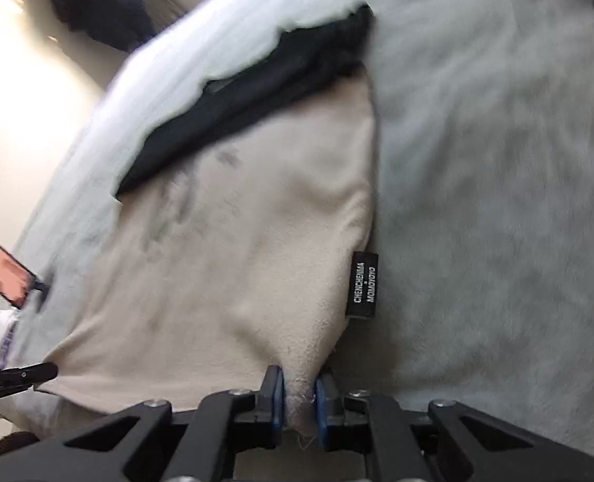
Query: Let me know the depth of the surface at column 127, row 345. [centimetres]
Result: 30.6 cm.
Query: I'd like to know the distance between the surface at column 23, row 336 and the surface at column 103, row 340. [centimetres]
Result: 40.8 cm.
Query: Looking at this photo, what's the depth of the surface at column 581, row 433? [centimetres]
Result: 9.2 cm.
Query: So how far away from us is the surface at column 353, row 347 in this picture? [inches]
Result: 6.8 in.
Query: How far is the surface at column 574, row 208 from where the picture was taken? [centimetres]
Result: 13.6 cm.
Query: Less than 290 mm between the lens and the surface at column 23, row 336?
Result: No.
